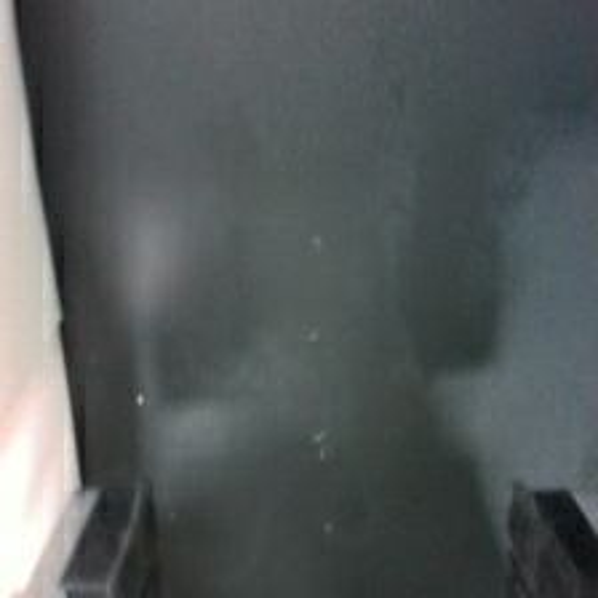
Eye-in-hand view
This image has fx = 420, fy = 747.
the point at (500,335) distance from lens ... 96 millimeters
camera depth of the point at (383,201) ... 87 millimeters
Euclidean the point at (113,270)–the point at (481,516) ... 94 millimeters
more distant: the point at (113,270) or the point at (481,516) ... the point at (481,516)
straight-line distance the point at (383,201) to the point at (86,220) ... 60 millimeters
